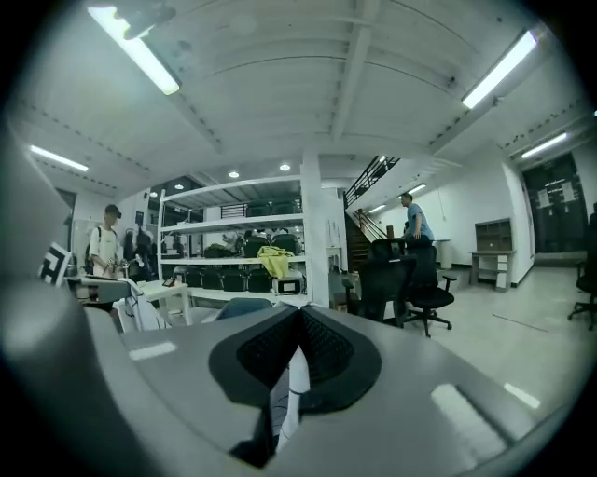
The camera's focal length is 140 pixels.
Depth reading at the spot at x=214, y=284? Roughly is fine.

Approximately 1.5 meters.

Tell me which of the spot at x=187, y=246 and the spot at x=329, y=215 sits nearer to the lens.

The spot at x=187, y=246.

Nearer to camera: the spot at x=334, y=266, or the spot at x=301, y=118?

The spot at x=301, y=118.

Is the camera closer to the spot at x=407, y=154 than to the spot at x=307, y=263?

No.

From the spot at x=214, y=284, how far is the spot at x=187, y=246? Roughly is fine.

Approximately 0.9 meters.

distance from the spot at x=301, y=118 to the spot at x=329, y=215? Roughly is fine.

Approximately 2.8 meters.

